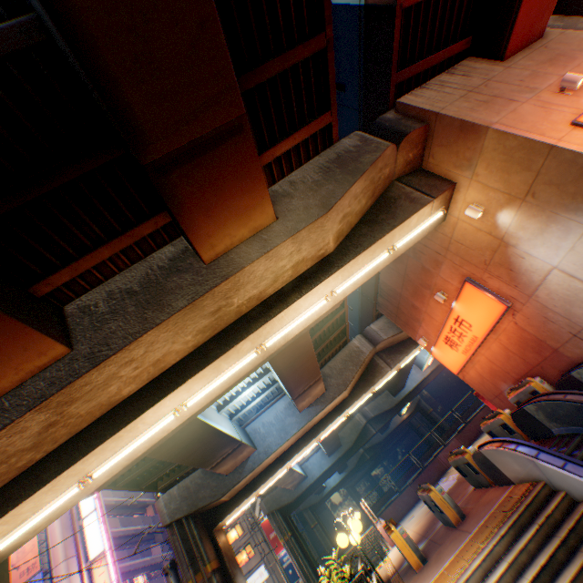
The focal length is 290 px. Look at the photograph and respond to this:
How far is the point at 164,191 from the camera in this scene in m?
5.40

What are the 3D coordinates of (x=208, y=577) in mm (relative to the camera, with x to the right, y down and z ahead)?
(-4175, 14305, 14602)

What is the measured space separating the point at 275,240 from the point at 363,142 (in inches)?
177

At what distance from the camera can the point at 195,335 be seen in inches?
275

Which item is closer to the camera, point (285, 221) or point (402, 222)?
point (285, 221)

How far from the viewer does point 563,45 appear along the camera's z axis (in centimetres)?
920

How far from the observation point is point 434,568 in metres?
7.62

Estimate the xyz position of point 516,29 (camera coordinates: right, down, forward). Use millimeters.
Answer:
(6680, -7791, 8672)

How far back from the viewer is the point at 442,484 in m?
16.5

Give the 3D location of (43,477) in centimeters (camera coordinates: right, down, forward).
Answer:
(-523, 392, 614)

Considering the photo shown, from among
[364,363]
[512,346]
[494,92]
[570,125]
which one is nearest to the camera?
[570,125]

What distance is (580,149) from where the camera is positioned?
6320 mm

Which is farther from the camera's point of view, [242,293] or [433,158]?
[433,158]

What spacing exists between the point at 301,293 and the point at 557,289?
24.4 ft

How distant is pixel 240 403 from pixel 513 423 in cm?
1226

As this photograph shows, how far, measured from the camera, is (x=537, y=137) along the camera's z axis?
683 centimetres

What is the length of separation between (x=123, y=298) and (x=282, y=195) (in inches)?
187

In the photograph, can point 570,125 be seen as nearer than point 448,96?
Yes

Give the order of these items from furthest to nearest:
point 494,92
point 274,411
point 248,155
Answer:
1. point 274,411
2. point 494,92
3. point 248,155

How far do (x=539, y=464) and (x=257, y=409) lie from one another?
1408 centimetres

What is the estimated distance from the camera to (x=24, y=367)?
580 cm

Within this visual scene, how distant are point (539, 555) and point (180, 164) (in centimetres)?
1007

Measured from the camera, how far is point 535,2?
27.7 feet
